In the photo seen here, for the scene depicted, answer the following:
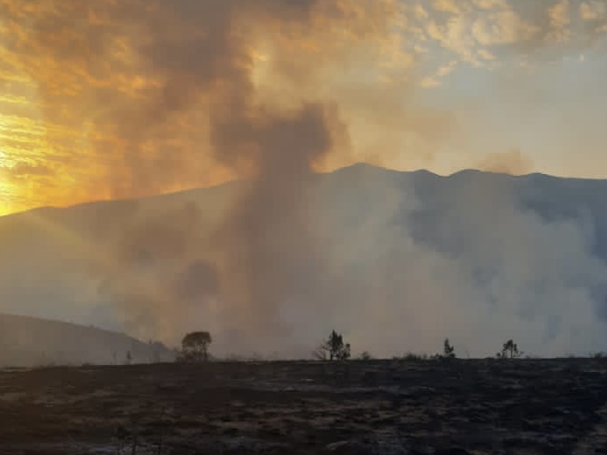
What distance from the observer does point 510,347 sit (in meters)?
54.7

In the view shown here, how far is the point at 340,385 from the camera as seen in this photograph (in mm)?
29469

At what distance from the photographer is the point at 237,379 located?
102ft

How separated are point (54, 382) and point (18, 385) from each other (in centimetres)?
177

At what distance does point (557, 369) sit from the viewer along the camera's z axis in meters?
34.9

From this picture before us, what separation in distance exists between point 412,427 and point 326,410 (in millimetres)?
3988

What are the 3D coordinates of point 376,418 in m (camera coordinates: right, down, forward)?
(2.80, 7.31, 21.84)

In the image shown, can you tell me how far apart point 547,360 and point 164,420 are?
30898mm

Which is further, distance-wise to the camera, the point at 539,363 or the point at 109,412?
the point at 539,363

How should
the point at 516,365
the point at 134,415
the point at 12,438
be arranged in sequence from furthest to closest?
the point at 516,365 > the point at 134,415 > the point at 12,438

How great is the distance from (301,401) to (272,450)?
788 centimetres

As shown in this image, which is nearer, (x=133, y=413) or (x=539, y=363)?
(x=133, y=413)

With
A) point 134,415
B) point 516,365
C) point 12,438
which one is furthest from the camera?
point 516,365

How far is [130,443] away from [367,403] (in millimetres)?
10977

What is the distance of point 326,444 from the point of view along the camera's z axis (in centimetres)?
1782

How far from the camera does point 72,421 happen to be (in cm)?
2005

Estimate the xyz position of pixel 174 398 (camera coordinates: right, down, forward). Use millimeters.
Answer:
(-5617, 7492, 24980)

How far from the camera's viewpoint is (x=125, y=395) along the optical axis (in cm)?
2549

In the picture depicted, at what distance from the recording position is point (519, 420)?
22063 millimetres

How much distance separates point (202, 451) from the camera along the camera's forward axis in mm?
16866

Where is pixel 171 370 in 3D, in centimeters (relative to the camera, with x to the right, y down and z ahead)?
(-785, 857, 3423)

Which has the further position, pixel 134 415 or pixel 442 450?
pixel 134 415

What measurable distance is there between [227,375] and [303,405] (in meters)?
9.81
